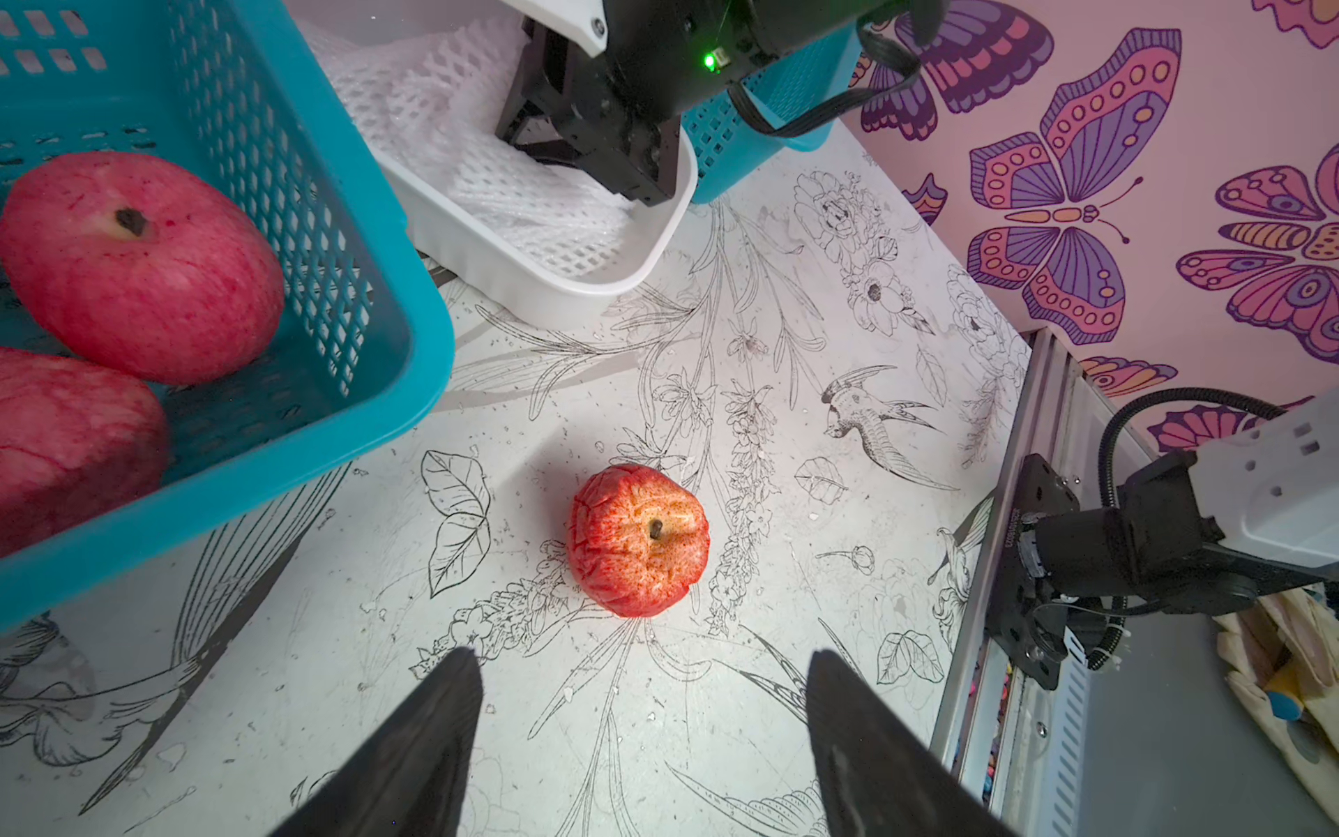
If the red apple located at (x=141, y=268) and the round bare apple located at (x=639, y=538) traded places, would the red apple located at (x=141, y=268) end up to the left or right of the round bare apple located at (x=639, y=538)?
right

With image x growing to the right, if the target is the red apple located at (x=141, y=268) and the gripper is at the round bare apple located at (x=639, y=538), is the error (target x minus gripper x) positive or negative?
negative

